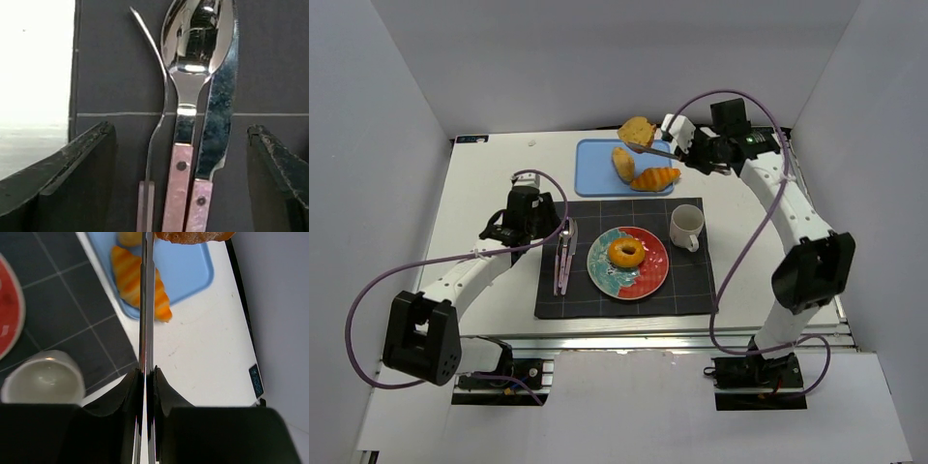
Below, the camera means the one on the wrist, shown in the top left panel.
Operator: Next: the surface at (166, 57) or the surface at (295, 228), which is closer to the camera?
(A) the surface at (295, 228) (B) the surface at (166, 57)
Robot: (A) the surface at (295, 228)
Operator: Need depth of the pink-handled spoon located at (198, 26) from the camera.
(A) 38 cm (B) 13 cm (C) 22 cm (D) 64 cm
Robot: (C) 22 cm
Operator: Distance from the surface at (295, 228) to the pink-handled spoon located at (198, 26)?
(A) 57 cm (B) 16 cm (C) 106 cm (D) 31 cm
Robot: (B) 16 cm
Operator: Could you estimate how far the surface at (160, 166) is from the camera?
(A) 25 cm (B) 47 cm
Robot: (A) 25 cm
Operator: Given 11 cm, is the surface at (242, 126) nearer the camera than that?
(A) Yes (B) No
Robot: (B) No
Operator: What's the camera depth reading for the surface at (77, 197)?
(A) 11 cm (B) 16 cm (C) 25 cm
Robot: (A) 11 cm
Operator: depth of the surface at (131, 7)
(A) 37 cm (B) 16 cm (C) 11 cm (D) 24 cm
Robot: (D) 24 cm
